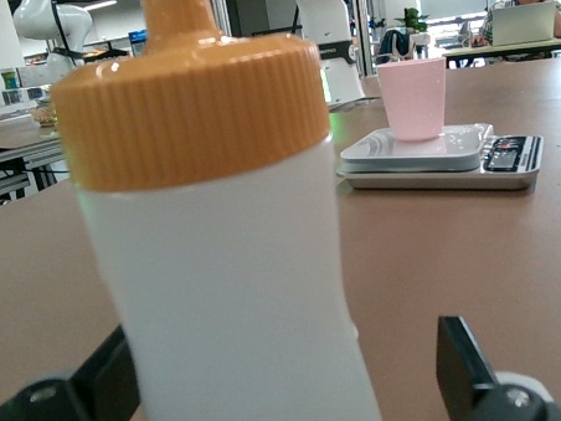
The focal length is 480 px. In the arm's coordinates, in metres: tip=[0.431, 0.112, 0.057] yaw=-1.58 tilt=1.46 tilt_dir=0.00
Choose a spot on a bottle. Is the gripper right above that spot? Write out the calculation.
Bottle: pixel (230, 260)
Where the gripper would land: below the picture
Offset right in the picture ≈ 0.002 m
Offset up in the picture ≈ -0.071 m, after correcting for the viewing angle (in raw pixels, the point is above the landing spot)
Picture right, in the arm's axes = (cos(yaw), sin(yaw)) = (cos(-1.58), sin(-1.58)) = (-0.009, -1.000)
Picture up, in the arm's axes = (-sin(yaw), cos(yaw)) = (1.000, -0.009)
Move = offset right × picture right + offset up × picture up = 0.002 × (-0.009, -1.000) + (-0.071) × (1.000, -0.009) = (-0.071, -0.001) m
New position = tip + move = (0.431, 0.112) + (-0.071, -0.001) = (0.360, 0.111) m
Distance to move = √((-0.071)² + (-0.001)²) = 0.071 m
Lined up (within 0.02 m)? 0.071 ≥ 0.02, so no
